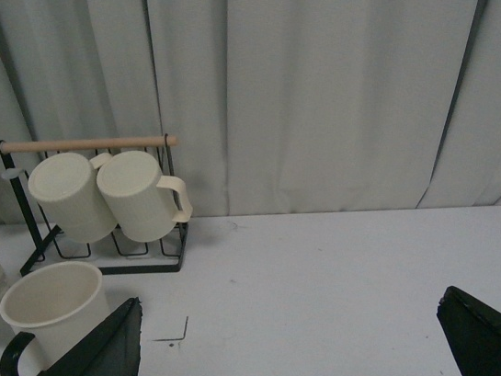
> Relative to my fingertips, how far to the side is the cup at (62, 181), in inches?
8.7 in left
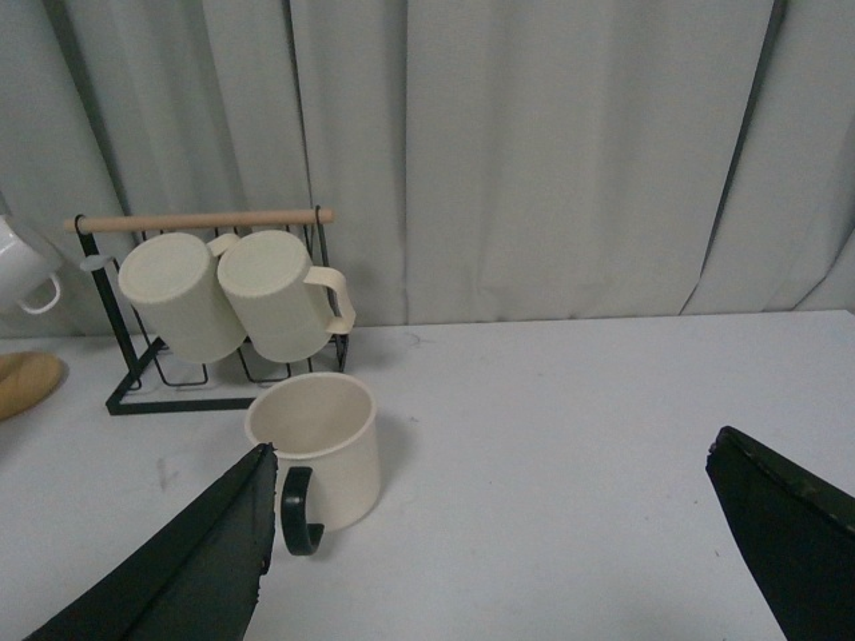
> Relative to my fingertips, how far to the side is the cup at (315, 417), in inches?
4.0 in left
